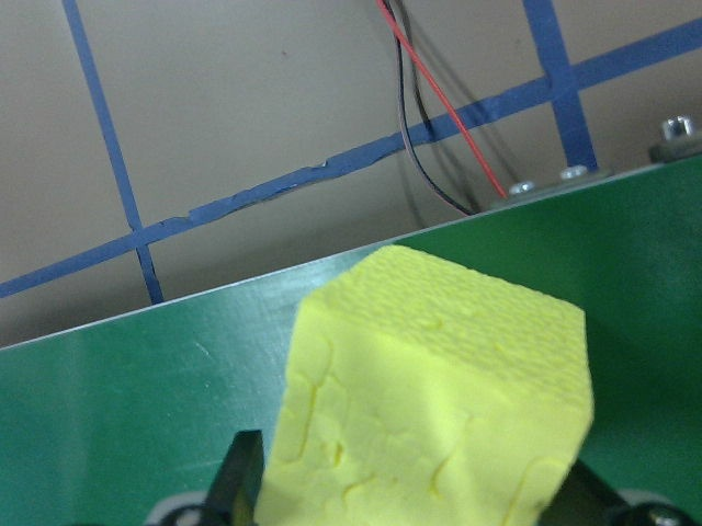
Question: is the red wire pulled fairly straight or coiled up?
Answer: it's fairly straight where it's in view.

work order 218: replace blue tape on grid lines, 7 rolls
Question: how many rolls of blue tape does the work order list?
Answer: 7 rolls

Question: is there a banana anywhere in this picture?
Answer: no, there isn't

Question: Figure out whether point <19, 464> or the block located at <439, 393> is nearer the camera.
Answer: The block located at <439, 393>

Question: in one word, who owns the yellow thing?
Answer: can't tell from a photo, nothing here shows who owns it.

